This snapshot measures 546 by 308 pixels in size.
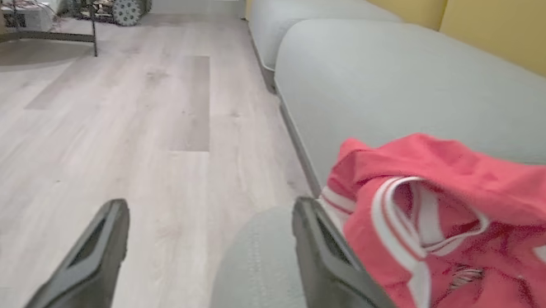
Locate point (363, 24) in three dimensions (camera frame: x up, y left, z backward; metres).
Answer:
(0.465, -0.319, -1.546)

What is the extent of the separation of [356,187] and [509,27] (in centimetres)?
130.4

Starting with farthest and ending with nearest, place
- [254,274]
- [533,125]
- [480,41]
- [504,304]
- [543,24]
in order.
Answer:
[480,41] → [543,24] → [533,125] → [254,274] → [504,304]

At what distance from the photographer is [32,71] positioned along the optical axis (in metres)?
1.92

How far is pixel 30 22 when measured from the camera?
2.57 metres

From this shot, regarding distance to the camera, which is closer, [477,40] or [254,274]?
[254,274]

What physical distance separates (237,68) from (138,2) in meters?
1.56

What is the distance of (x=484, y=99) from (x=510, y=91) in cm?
10.4

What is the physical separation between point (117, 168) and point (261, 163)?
448 millimetres

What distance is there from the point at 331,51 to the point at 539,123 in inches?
22.31

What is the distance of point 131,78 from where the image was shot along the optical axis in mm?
1939

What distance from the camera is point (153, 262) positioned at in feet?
2.87

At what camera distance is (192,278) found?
0.85m

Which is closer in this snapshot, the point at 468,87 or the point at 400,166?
the point at 400,166

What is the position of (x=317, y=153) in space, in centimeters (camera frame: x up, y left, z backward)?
(0.1, -10.6, -104.9)

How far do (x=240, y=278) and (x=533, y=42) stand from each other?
1.21 m

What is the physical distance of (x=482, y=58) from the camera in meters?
1.19

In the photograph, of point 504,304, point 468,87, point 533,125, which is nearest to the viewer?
point 504,304

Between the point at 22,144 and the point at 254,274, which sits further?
the point at 22,144

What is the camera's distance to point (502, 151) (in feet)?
2.30

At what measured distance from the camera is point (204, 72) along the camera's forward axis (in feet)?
7.00

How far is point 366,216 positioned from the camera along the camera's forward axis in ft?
0.96

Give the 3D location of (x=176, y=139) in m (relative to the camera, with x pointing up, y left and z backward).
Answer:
(0.047, 0.335, -1.413)
